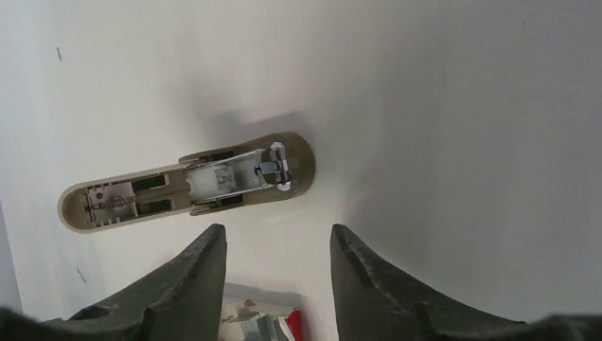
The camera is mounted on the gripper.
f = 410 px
Which object has the greater depth, pixel (298,319) or pixel (78,70)? Answer: pixel (78,70)
So how far away from us is pixel (182,41) in this picture (m)? Answer: 0.212
i need the depth for pixel (520,134)
(Unit: m) Answer: 0.110
Which one is less deep in the scene, pixel (259,70) or pixel (494,34)? Answer: pixel (494,34)
